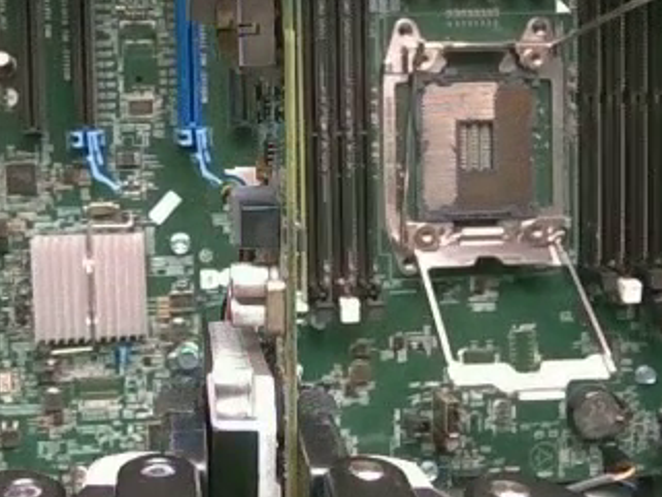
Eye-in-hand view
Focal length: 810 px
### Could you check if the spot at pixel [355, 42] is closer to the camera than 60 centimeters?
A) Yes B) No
A) Yes

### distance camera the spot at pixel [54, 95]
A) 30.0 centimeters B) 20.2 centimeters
A) 30.0 centimeters

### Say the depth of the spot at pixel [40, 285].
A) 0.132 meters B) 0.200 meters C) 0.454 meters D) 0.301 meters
D) 0.301 meters

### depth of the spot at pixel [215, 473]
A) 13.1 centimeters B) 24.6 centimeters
A) 13.1 centimeters

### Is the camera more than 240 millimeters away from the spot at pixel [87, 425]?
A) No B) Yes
B) Yes

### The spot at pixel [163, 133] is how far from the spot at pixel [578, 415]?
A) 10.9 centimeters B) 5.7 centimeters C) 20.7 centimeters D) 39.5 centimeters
C) 20.7 centimeters

